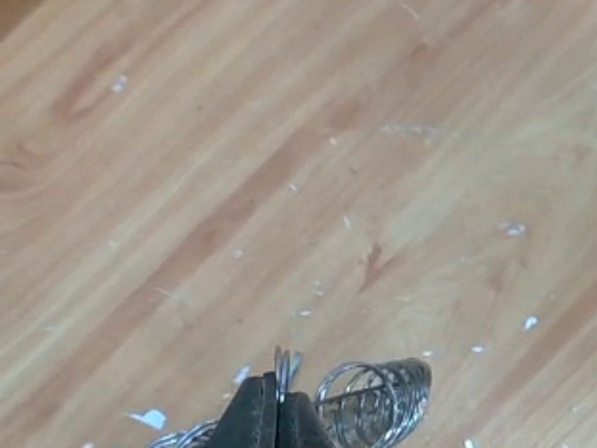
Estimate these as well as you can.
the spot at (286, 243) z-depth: 33.4 cm.
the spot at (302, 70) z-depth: 36.6 cm.
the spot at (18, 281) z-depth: 32.7 cm.
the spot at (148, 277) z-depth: 32.8 cm.
